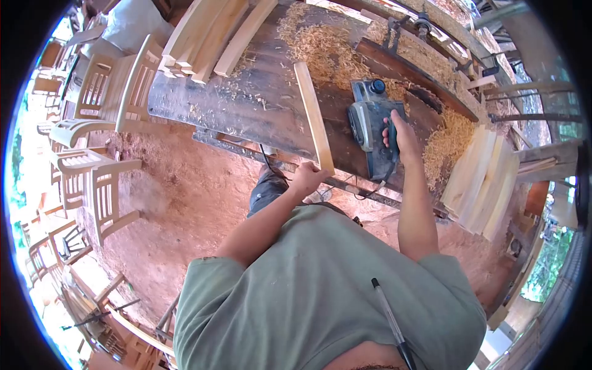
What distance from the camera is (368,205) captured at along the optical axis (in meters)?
1.31

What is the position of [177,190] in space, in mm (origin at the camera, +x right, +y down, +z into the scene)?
(-974, 40, 1340)

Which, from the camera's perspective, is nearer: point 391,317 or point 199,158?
point 391,317

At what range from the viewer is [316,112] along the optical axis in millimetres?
528

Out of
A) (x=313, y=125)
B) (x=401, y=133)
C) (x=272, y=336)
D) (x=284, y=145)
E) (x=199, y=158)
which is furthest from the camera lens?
(x=199, y=158)

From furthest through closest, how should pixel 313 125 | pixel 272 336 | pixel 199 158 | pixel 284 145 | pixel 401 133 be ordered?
pixel 199 158
pixel 284 145
pixel 313 125
pixel 401 133
pixel 272 336

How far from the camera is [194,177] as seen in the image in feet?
4.37

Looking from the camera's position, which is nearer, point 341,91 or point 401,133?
point 401,133

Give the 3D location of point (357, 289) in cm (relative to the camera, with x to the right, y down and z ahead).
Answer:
(8.0, 13.6, 21.1)

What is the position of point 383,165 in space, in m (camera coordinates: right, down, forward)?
(0.285, -0.062, 0.569)

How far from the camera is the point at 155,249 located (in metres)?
1.38

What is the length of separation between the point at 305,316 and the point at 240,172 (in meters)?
1.26

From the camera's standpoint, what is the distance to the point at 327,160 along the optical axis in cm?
54.6

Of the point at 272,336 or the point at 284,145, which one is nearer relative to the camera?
the point at 272,336

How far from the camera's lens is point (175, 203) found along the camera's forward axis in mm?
1358

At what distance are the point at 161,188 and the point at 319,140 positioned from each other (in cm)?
145.2

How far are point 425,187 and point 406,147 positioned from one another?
10.6 centimetres

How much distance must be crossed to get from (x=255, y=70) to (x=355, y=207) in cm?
114.9

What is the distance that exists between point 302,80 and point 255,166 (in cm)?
88.0

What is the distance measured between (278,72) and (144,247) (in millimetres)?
1976

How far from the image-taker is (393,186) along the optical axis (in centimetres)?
60.5

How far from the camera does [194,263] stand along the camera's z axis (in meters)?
0.29

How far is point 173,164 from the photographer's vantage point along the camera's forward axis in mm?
1302
